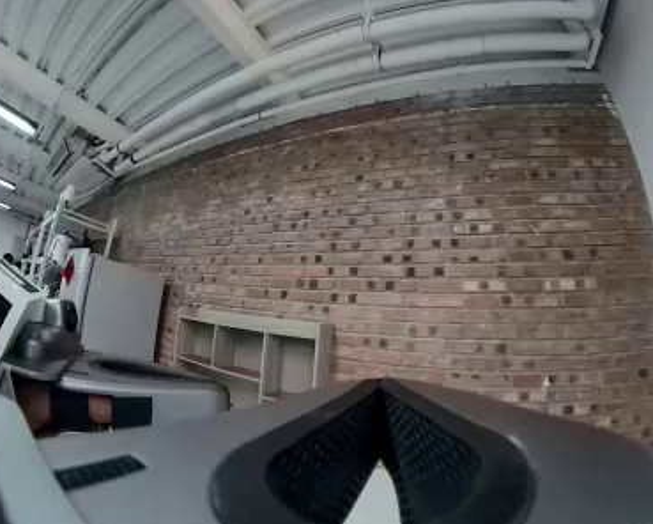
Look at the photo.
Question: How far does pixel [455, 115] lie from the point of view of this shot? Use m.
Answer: Somewhere near 1.125 meters.

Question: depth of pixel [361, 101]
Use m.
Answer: Maybe 1.408 meters.

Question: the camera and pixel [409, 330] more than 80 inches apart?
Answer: No.

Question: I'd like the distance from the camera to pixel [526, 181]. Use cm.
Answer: 89.7 centimeters from the camera.

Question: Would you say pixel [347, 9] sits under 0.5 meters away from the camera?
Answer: No.

